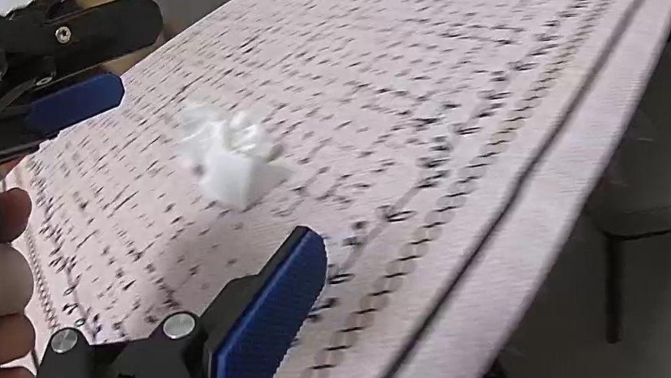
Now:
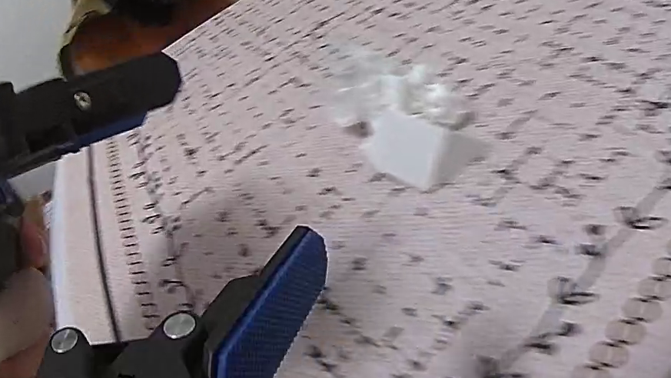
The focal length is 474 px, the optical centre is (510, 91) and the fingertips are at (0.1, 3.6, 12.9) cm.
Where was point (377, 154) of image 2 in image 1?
[210, 187]
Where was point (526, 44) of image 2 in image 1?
[333, 85]
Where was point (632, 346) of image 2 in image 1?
[376, 312]
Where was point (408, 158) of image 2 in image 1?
[228, 186]
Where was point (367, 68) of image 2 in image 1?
[199, 118]
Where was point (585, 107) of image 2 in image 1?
[368, 130]
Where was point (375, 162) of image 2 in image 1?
[209, 193]
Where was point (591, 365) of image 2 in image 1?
[346, 329]
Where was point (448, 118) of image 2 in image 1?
[260, 152]
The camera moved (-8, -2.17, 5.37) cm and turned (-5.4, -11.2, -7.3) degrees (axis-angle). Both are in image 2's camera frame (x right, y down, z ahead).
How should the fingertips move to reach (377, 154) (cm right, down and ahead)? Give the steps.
Same point in image 1: (210, 187)
Lens distortion: too large to triangulate
Depth by eye ≈ 25.9 cm
Right of the camera ≈ -7.5 cm
Down from the camera ≈ 3.5 cm
Offset = (right, down, depth) − fingertips = (-7.5, 3.5, 25.9) − (0.1, 3.6, 12.9) = (-7.6, -0.1, 13.0) cm
Would closing now pinch that exact spot? no
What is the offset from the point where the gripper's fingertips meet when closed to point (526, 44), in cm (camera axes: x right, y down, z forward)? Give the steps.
Same point in image 1: (333, 85)
Lens distortion: too large to triangulate
Depth by eye ≈ 34.4 cm
Right of the camera = (x − centre x) × depth ÷ focal length = (526 − 510) × 34.4 ÷ 474 = 1.2 cm
Down from the camera = (y − centre y) × depth ÷ focal length = (44 − 91) × 34.4 ÷ 474 = -3.4 cm
Offset = (right, down, depth) − fingertips = (1.2, -3.4, 34.4) − (0.1, 3.6, 12.9) = (1.1, -7.0, 21.5) cm
Would closing now pinch that exact spot? no
